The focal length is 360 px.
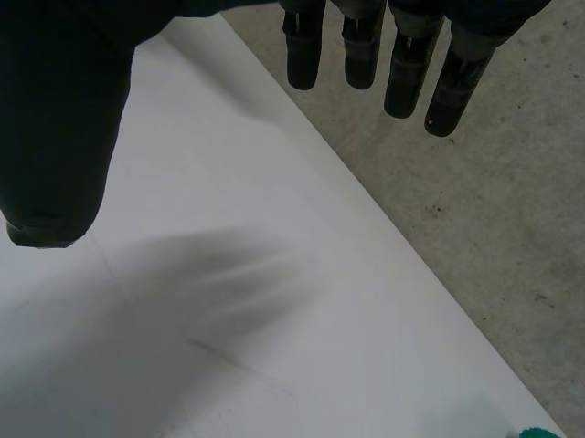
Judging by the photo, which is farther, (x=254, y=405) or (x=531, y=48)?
(x=531, y=48)

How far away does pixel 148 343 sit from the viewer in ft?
0.62

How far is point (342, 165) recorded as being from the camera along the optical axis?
685 mm

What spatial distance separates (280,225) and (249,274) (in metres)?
0.09

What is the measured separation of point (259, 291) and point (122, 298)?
105 millimetres

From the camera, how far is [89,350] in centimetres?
16.8

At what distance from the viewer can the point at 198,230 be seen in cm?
27.5

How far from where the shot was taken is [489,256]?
586 millimetres

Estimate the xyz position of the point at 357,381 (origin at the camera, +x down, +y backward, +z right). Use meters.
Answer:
(0.131, -0.283, 0.054)

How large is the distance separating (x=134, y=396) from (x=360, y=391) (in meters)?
0.18

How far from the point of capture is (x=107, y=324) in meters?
0.18

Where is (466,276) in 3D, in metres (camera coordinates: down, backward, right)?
(0.102, -0.606, 0.299)

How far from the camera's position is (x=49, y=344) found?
0.520 ft

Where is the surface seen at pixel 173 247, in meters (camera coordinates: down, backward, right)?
(0.022, -0.246, -0.079)

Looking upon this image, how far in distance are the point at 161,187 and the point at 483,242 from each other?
1.725ft

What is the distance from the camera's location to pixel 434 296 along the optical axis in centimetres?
55.1

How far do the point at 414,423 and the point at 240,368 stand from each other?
0.569 ft

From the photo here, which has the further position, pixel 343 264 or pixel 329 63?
pixel 329 63

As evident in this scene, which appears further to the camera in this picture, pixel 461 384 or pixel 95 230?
pixel 461 384

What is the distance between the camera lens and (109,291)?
0.19 meters

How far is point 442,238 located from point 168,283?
0.52m

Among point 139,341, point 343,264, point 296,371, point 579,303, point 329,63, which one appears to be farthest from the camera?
point 329,63

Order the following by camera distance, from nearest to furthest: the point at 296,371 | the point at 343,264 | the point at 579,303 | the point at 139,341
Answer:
1. the point at 139,341
2. the point at 296,371
3. the point at 343,264
4. the point at 579,303
